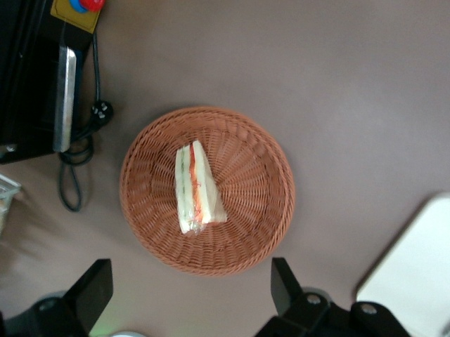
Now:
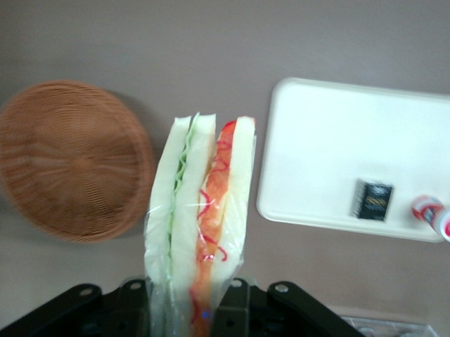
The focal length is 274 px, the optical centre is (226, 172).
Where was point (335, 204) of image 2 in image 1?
[431, 322]
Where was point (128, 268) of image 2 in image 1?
[196, 299]
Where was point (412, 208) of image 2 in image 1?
out of view
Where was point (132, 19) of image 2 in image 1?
[325, 77]
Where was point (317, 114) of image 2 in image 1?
out of view
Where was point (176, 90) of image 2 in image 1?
[333, 160]
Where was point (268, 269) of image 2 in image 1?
out of view
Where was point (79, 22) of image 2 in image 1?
[271, 58]
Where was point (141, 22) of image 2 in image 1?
[333, 84]
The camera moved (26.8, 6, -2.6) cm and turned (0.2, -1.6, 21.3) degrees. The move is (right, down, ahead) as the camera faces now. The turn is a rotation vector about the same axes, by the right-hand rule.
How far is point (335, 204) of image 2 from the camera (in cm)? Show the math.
Same point in image 1: (431, 322)
Lens distortion: small
Corrected for the turn = (431, 322) rotated by (-0.2, 1.6, -21.3) degrees = (486, 238)
Parallax in x = 486 - 335 = 151 px
Pixels from centre = 486 - 226 = 260 px
Depth = (focal length * move right - pixels from centre * move ahead) / parallax = (274 * 26.8 - 260 * (-2.6)) / 151 = (7343.2 - (-676)) / 151 = 8019.2 / 151 = 53.1 cm
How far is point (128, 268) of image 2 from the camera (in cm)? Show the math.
Same point in image 1: (196, 299)
Lens distortion: small
Corrected for the turn = (196, 299) rotated by (-0.2, 1.6, -21.3) degrees = (252, 301)
Parallax in x = 252 - 128 = 124 px
Pixels from centre = 252 - 226 = 26 px
Depth = (focal length * move right - pixels from centre * move ahead) / parallax = (274 * 26.8 - 26 * (-2.6)) / 124 = (7343.2 - (-67.6)) / 124 = 7410.8 / 124 = 59.8 cm
